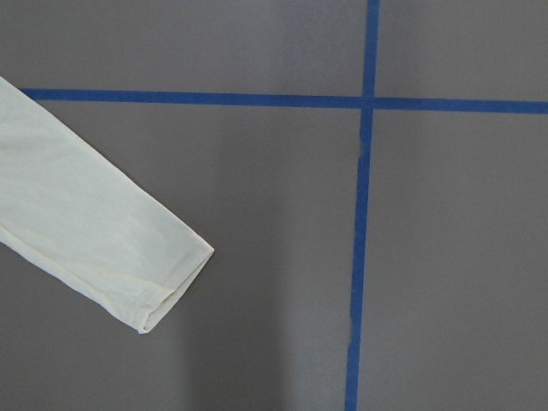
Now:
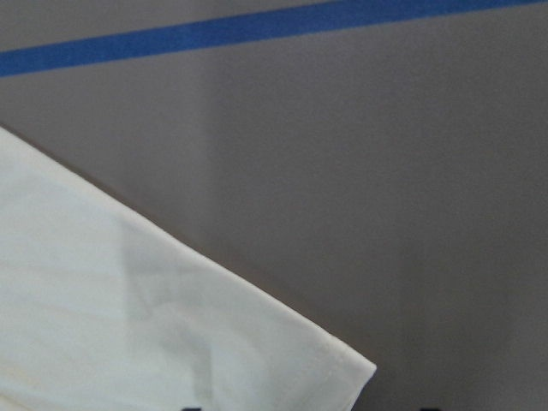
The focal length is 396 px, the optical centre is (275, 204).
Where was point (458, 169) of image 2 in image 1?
[258, 168]
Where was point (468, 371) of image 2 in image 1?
[254, 256]
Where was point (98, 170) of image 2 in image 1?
[105, 148]
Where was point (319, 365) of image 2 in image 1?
[190, 246]
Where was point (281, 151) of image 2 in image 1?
[187, 151]
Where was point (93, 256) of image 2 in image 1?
[95, 187]
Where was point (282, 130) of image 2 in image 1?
[189, 142]
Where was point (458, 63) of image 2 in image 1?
[262, 125]
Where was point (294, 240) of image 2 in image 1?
[188, 190]
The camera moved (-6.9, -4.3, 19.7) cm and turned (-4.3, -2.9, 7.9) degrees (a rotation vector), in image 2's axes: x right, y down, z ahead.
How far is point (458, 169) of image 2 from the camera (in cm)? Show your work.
Match in image 1: (258, 168)
Lens distortion: small
Corrected for the turn = (258, 168) rotated by (4.3, 2.9, -7.9) degrees = (271, 139)
Parallax in x = 271 - 458 = -187 px
Pixels from centre = 271 - 275 = -4 px
Depth = (focal length * move right - pixels from centre * move ahead) / parallax = (396 * (-6.9) - (-4) * 19.7) / (-187) = (-2732.4 - (-78.8)) / (-187) = -2653.6 / (-187) = 14.2 cm
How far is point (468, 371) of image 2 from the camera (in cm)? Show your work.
Match in image 1: (254, 256)
Lens distortion: small
Corrected for the turn = (254, 256) rotated by (4.3, 2.9, -7.9) degrees = (279, 227)
Parallax in x = 279 - 468 = -189 px
Pixels from centre = 279 - 275 = 4 px
Depth = (focal length * move right - pixels from centre * move ahead) / parallax = (396 * (-6.9) - 4 * 19.7) / (-189) = (-2732.4 - 78.8) / (-189) = -2811.2 / (-189) = 14.9 cm
